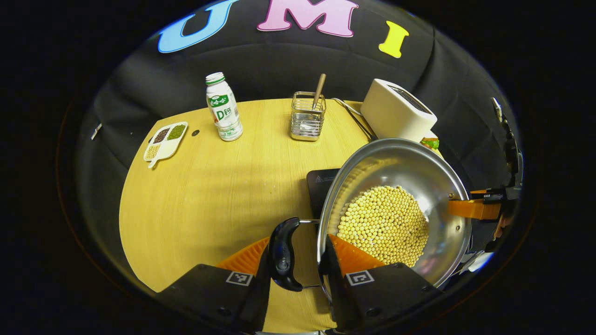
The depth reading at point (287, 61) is 38.4 cm.
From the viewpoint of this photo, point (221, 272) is 6.0 cm away.
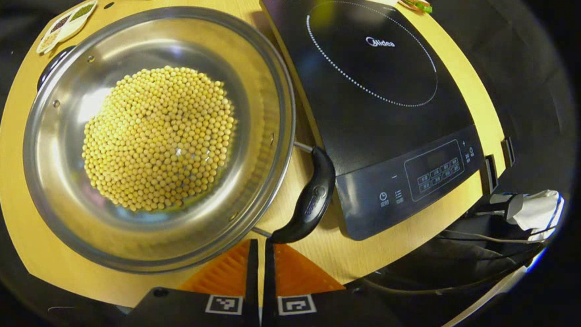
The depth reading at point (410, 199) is 18.7 cm.
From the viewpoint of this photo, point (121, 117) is 17.0 cm away.
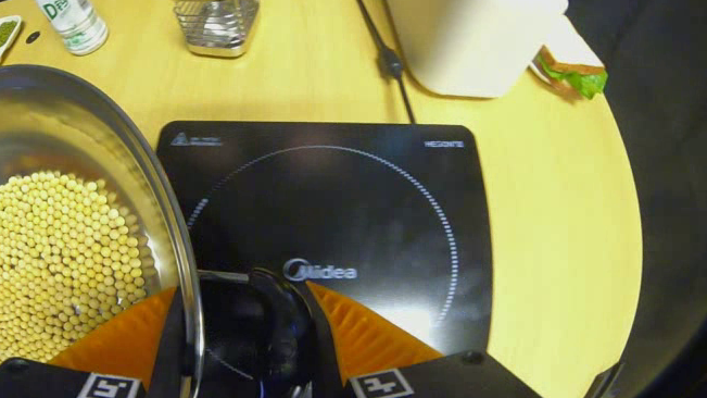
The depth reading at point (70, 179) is 15.6 cm.
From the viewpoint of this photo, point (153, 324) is 9.8 cm away.
